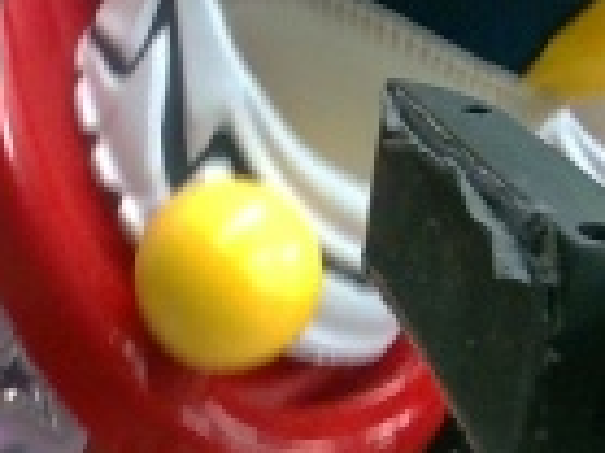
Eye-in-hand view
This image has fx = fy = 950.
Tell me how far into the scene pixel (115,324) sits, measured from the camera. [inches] 6.5
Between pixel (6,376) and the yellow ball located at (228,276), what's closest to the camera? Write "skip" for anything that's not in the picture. yellow ball located at (228,276)
